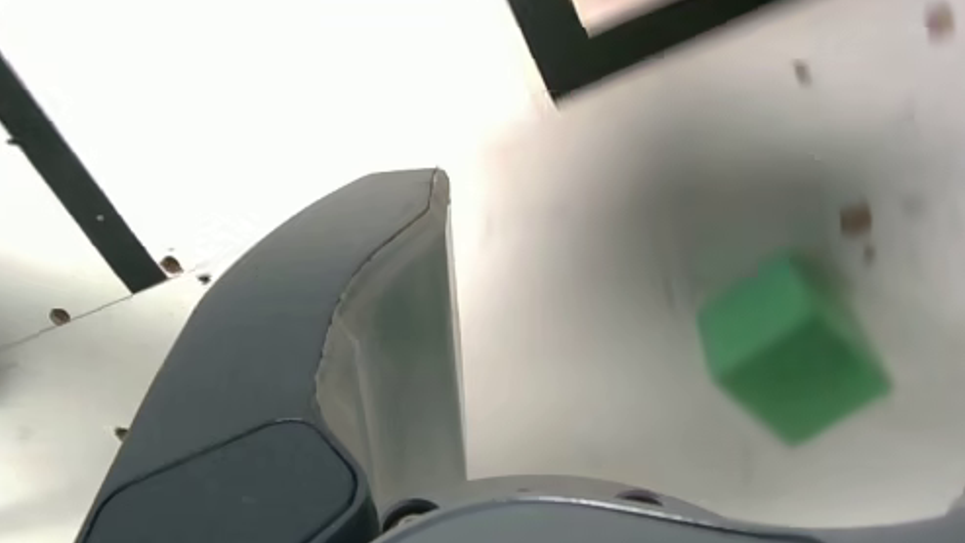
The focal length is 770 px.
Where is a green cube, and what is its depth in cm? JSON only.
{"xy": [790, 354], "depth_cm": 23.5}
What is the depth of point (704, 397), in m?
0.30
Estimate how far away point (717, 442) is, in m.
0.31
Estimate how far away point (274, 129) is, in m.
0.27
